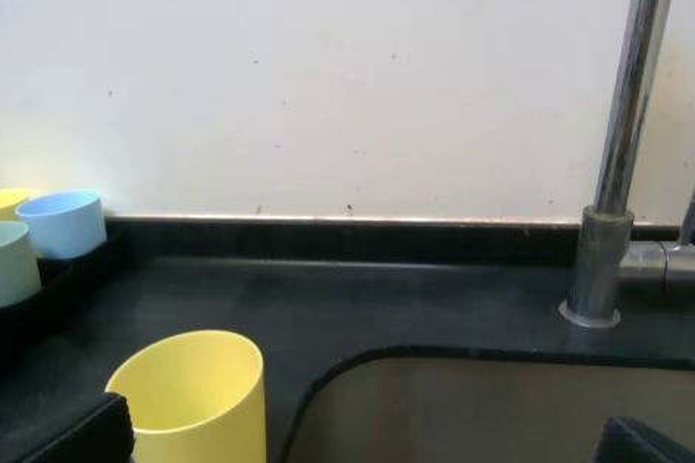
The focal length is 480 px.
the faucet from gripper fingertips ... 34 cm
